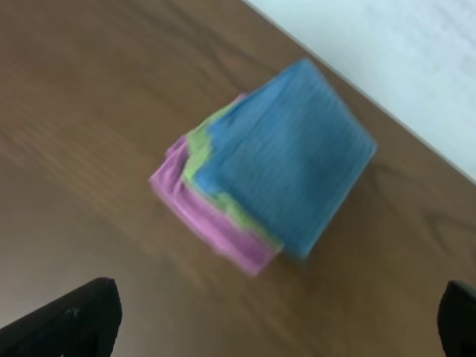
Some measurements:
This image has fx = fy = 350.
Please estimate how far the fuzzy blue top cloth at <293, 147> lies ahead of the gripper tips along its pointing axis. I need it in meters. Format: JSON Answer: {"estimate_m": 0.221}
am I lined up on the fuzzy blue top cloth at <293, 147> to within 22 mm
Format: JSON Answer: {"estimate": false}
